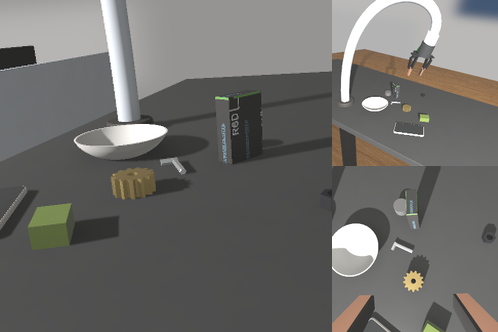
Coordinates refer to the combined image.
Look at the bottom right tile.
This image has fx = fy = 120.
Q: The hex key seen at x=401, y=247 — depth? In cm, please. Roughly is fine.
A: 32
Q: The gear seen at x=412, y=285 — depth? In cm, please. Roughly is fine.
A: 29
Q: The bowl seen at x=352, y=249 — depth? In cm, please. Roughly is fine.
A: 34
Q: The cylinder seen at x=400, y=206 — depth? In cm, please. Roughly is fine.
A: 33
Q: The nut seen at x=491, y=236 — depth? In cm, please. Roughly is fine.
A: 31
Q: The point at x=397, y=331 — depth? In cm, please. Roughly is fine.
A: 29
